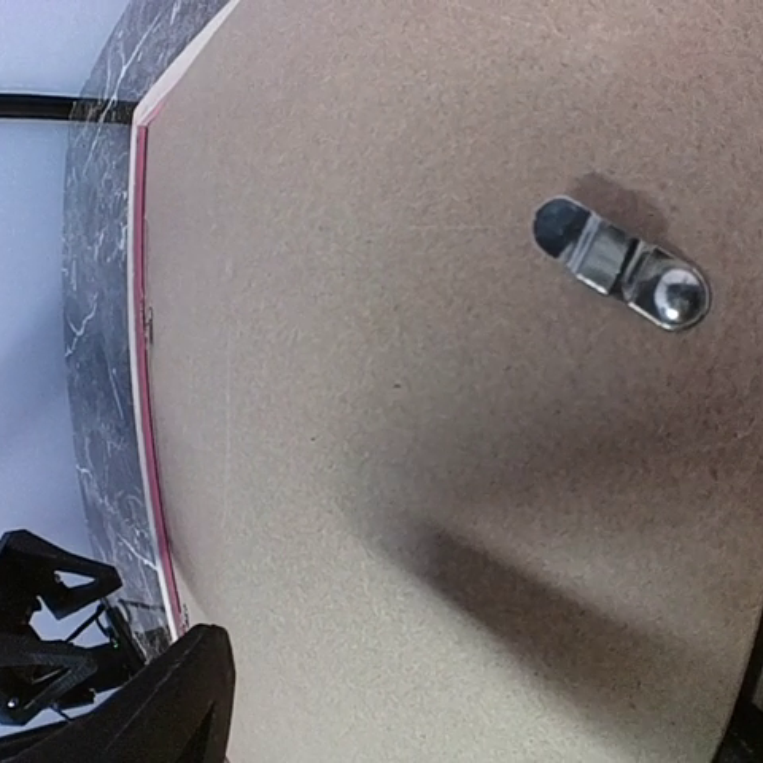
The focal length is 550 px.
Lining the jaws up with the small metal clip requires a translation of 3 cm right and 7 cm up.
